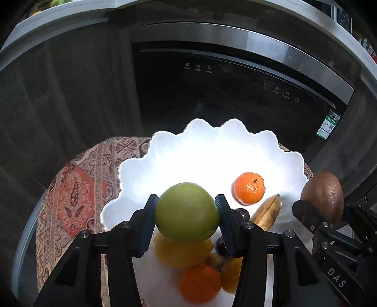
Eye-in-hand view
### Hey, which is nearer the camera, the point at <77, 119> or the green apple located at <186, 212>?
Looks like the green apple located at <186, 212>.

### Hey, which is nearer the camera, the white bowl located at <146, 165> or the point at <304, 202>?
Looks like the point at <304, 202>.

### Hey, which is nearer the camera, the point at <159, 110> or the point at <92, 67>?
Looks like the point at <92, 67>.

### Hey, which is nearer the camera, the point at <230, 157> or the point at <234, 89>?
Looks like the point at <230, 157>.

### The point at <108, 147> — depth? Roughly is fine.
It's about 0.27 m away.

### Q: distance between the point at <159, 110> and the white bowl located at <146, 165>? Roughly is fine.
Looks like 0.32 m.

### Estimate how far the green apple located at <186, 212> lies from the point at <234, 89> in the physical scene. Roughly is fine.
I get 0.32 m.

